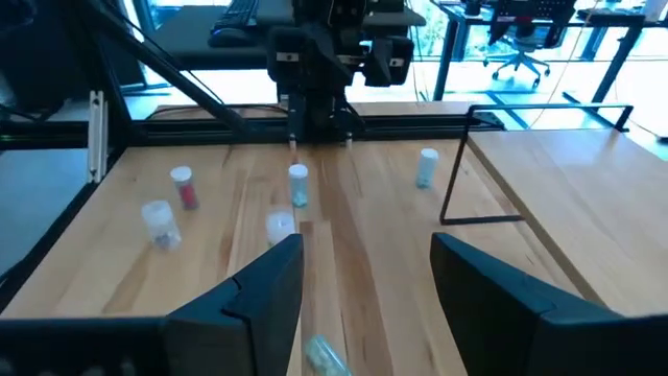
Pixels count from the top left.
Prompt: What's the straight-line gap from fingertip to the white cap at (297, 170)? A rough figure will do.
Response: roughly 38 cm

